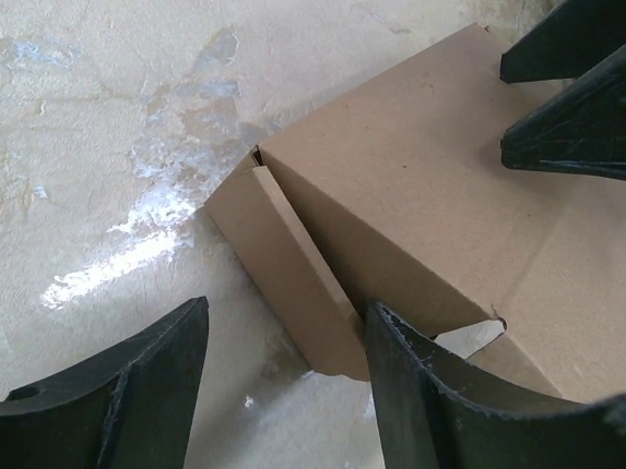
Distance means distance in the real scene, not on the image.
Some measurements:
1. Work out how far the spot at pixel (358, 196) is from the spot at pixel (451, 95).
around 8.3 centimetres
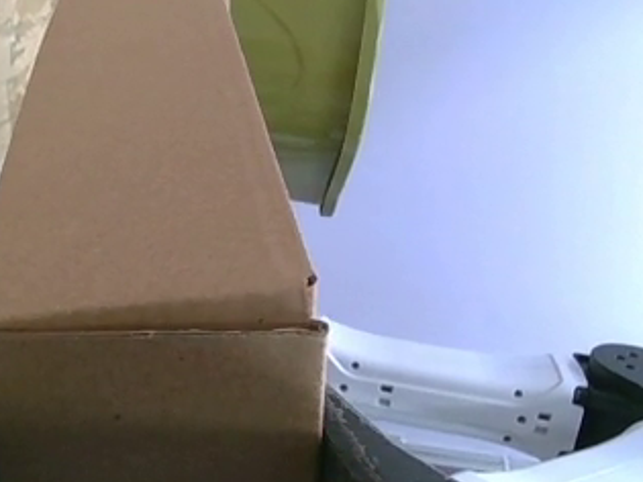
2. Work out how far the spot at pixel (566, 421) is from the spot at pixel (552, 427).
around 1.0 centimetres
